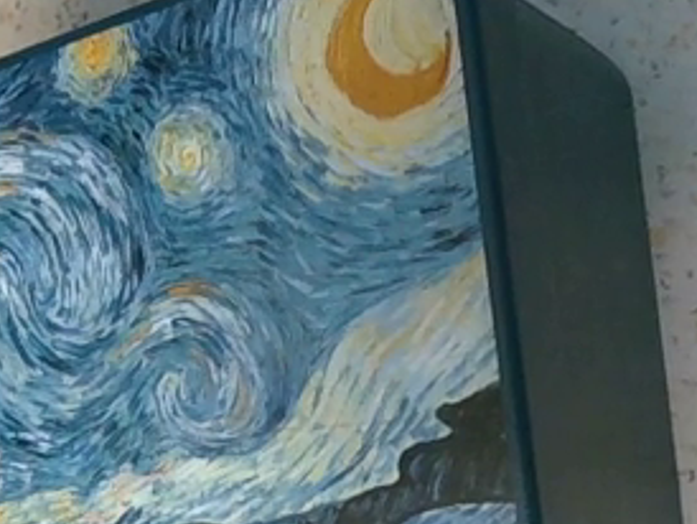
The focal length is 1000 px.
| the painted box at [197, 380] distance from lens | 15.3 centimetres |
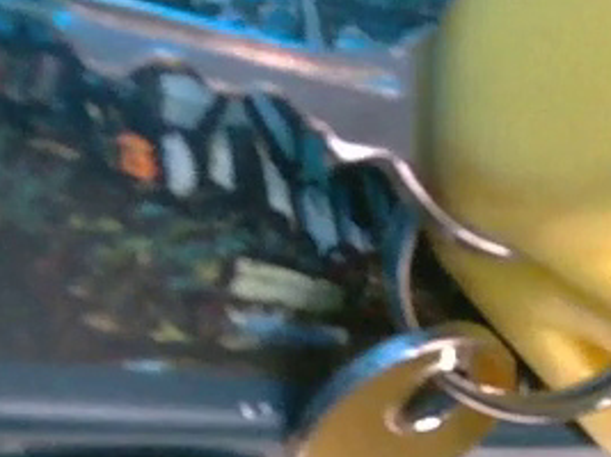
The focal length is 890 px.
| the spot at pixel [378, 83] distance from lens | 5.2 centimetres |
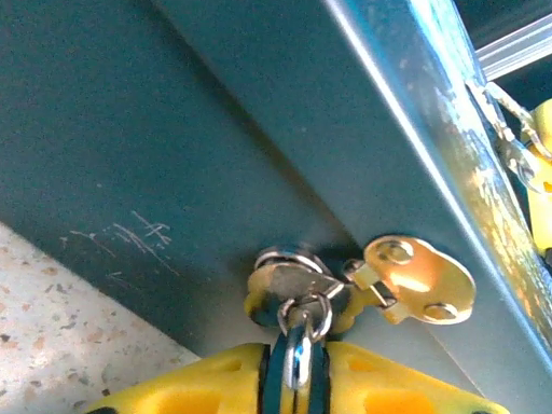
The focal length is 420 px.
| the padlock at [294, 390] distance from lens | 7.0 centimetres |
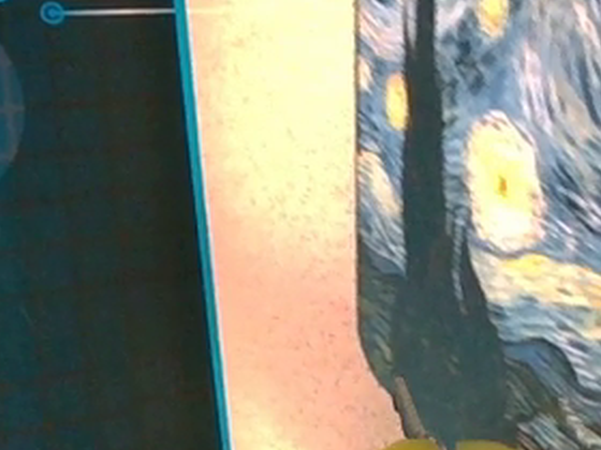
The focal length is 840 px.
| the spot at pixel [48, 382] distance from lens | 72.7 centimetres |
